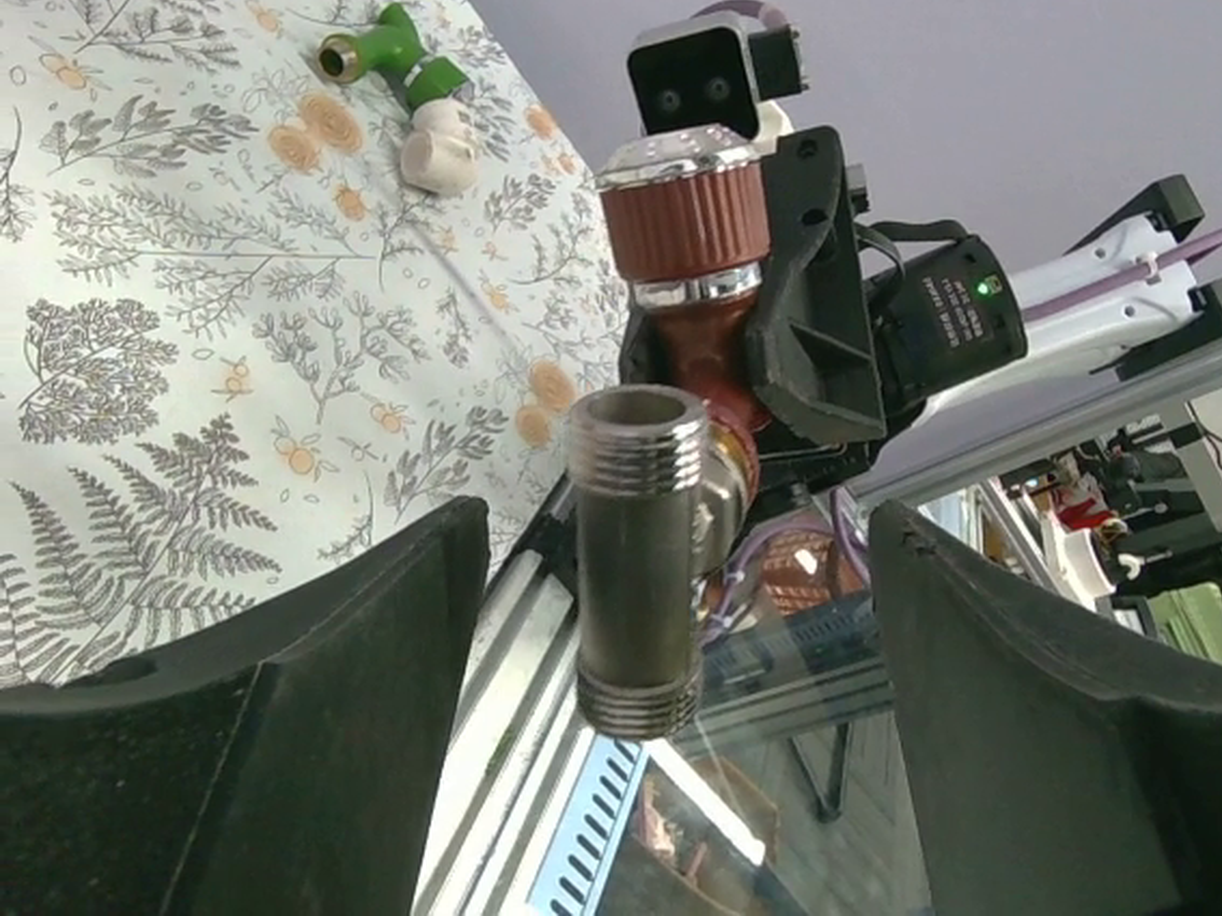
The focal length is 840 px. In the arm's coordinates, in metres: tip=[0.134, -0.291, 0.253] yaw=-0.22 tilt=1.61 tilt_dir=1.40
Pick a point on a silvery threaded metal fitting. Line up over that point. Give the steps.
Silvery threaded metal fitting: at (639, 436)
Spot straight below the gripper: (80, 799)
Offset right in the image ≈ -0.033 m, after correcting for the viewing angle (in raw pixels, the point is right of the landing spot)
Offset up in the image ≈ -0.014 m, after correcting for the viewing angle (in raw pixels, the point is above the landing spot)
Image right, in the arm's axes = (cos(yaw), sin(yaw)) = (cos(-0.22), sin(-0.22)) = (0.976, -0.218)
Image up, in the arm's axes = (-sin(yaw), cos(yaw)) = (0.218, 0.976)
Move = offset right × image right + offset up × image up = -0.033 × (0.976, -0.218) + (-0.014) × (0.218, 0.976) = (-0.035, -0.006) m
Goal = tip + move = (0.134, -0.291) + (-0.035, -0.006) = (0.099, -0.297) m
Distance to move = √((-0.035)² + (-0.006)²) = 0.036 m
Lined up already (within 0.02 m)? 0.036 ≥ 0.02, so no
